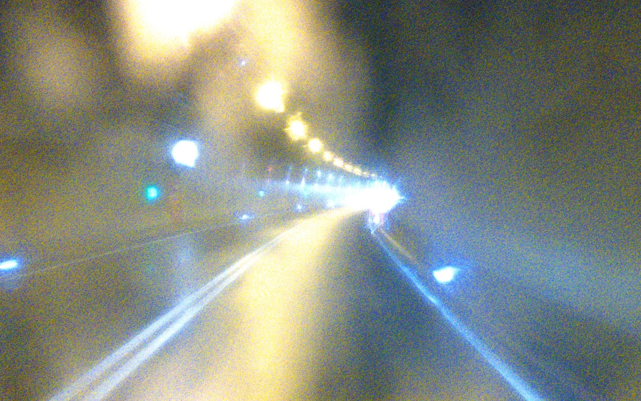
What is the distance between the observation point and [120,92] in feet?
61.2

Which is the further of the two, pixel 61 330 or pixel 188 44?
pixel 188 44

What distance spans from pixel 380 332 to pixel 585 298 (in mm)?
2699

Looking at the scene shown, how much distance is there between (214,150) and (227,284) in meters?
23.6

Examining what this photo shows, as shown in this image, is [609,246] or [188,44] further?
[188,44]

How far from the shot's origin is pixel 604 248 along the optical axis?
23.2 feet

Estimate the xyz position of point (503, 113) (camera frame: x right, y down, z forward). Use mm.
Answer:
(3488, -1574, 11324)

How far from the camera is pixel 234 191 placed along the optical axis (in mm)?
39920

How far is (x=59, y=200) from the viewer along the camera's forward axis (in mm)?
15562

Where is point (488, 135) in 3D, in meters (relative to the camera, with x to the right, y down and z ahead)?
(3.53, -1.29, 12.48)

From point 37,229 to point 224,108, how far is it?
12.6 m

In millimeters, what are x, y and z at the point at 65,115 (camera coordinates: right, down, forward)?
(-6668, -2131, 15859)

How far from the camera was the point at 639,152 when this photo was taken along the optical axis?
6438mm

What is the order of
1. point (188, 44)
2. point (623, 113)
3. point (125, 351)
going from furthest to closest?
point (188, 44) > point (623, 113) > point (125, 351)

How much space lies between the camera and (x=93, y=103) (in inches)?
682

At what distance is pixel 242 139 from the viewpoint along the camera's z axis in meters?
37.9

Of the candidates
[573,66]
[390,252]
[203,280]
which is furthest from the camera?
[390,252]

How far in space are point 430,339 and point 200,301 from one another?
3.39 metres

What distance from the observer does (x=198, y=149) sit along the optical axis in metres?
29.8

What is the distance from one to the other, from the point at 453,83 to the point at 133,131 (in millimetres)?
11510

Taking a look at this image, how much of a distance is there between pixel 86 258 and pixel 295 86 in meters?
10.0

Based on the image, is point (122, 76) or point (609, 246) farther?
point (122, 76)

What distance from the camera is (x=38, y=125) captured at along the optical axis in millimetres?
14604
